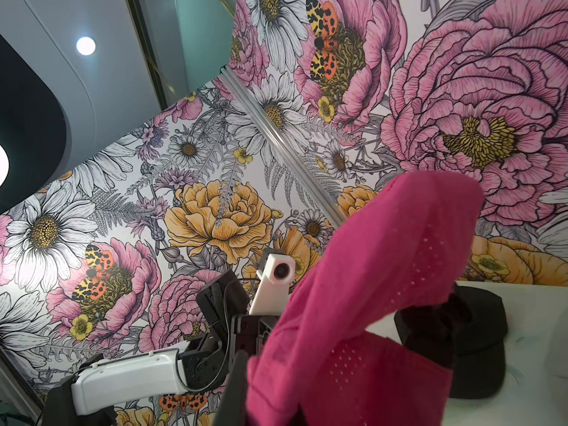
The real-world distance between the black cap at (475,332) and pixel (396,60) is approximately forty-nine centimetres.
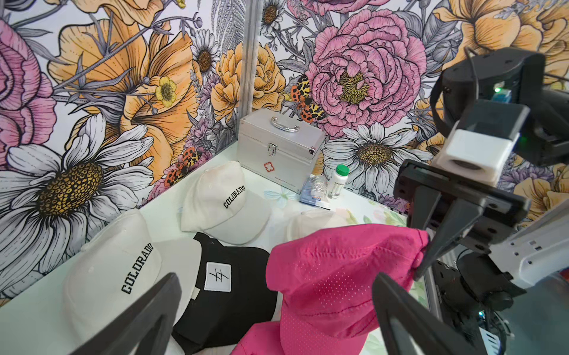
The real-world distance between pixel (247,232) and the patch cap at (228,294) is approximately fifteen centimetres.
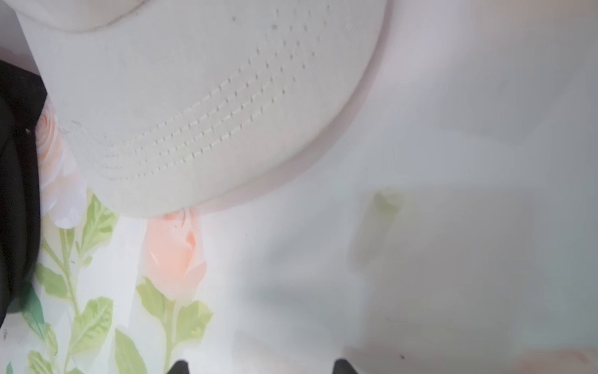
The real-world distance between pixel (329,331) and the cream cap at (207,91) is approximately ten centimetres.
